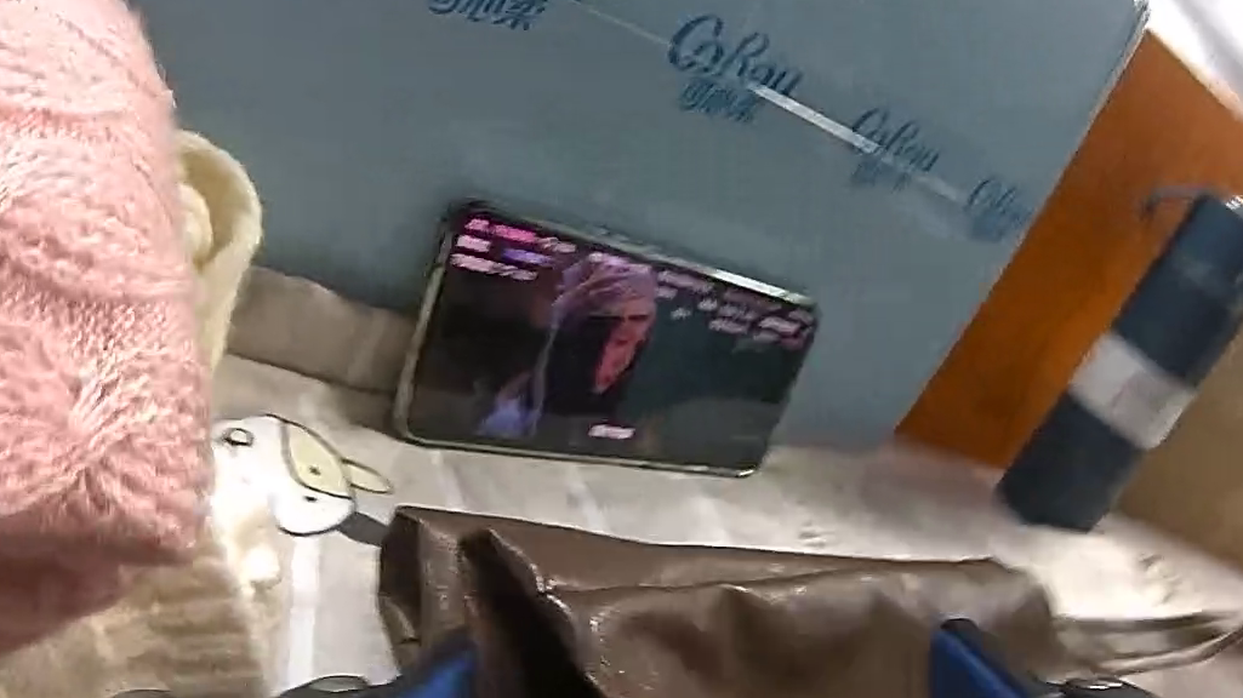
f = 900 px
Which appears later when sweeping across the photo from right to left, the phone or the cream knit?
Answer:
The cream knit.
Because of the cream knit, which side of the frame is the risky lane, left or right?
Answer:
Left.
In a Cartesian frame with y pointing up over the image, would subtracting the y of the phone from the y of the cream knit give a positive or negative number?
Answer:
Negative.
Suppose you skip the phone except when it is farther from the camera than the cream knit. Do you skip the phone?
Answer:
No.
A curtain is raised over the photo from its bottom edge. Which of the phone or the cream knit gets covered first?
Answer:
The cream knit.
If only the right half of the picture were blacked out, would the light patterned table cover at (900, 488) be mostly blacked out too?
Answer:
Yes.
